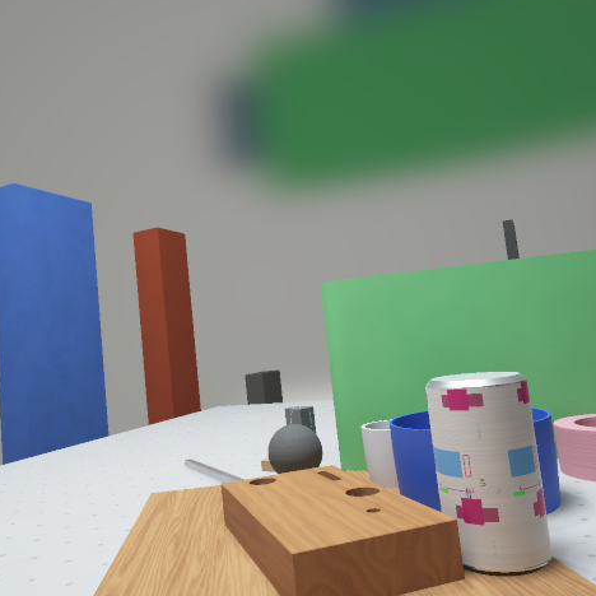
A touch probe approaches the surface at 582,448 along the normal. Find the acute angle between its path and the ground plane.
approx. 0°
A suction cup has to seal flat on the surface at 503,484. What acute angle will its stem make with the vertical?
approx. 90°
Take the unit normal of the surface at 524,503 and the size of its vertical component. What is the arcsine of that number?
approx. 0°
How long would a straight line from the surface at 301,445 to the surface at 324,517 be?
approx. 25.0 centimeters
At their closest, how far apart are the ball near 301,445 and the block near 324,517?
approx. 8.5 centimeters
